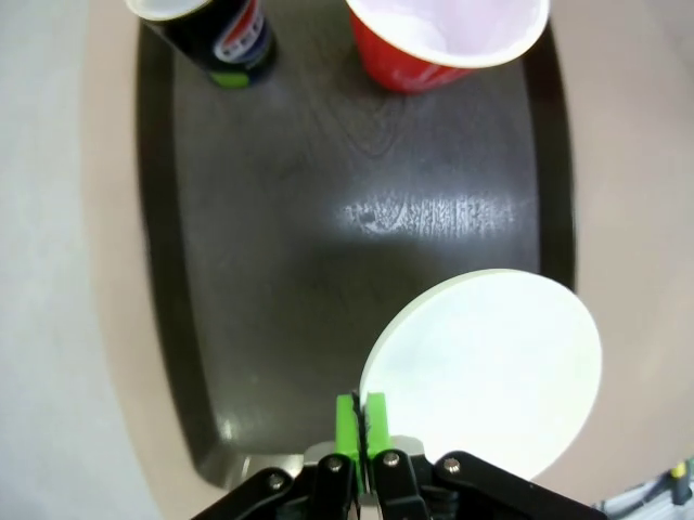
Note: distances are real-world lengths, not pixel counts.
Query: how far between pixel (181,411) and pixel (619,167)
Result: 0.412 meters
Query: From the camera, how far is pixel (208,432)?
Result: 0.267 meters
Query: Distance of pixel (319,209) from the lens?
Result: 0.249 meters
